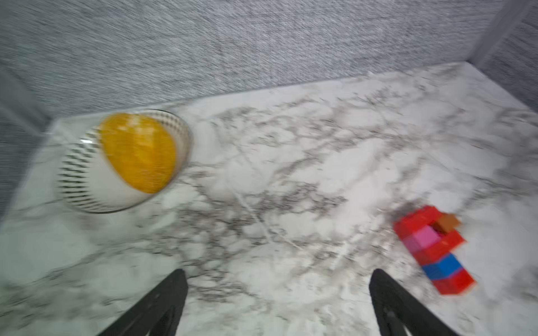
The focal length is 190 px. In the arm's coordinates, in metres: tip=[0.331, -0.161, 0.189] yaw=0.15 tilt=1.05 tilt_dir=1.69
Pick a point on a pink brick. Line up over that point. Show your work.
Pink brick: pixel (423, 238)
Spot straight below the gripper: (268, 293)
Offset right in the picture ≈ 0.207 m
Offset up in the picture ≈ 0.058 m
Picture right, in the arm's axes = (cos(yaw), sin(yaw)) = (cos(0.15), sin(0.15)) = (0.989, 0.149)
Picture up, in the arm's axes = (-sin(yaw), cos(yaw)) = (-0.149, 0.989)
Move = offset right * picture right + offset up * picture up = 0.207 * (0.989, 0.149) + 0.058 * (-0.149, 0.989) = (0.196, 0.088) m
New position = tip + move = (0.331, -0.161) + (0.196, 0.088) = (0.527, -0.073) m
Length of the move = sqrt(0.196^2 + 0.088^2) = 0.215 m
Lined up to begin with (within 0.02 m)? 0.215 >= 0.02, so no
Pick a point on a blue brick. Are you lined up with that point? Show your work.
Blue brick: pixel (438, 271)
Spot straight below the gripper: (268, 293)
Offset right in the picture ≈ 0.216 m
Offset up in the picture ≈ 0.022 m
Picture right, in the arm's axes = (cos(yaw), sin(yaw)) = (cos(0.15), sin(0.15)) = (0.989, 0.149)
Picture up, in the arm's axes = (-sin(yaw), cos(yaw)) = (-0.149, 0.989)
Move = offset right * picture right + offset up * picture up = 0.216 * (0.989, 0.149) + 0.022 * (-0.149, 0.989) = (0.210, 0.054) m
New position = tip + move = (0.331, -0.161) + (0.210, 0.054) = (0.541, -0.107) m
Length of the move = sqrt(0.210^2 + 0.054^2) = 0.217 m
Lined up (within 0.02 m)? 0.217 >= 0.02, so no
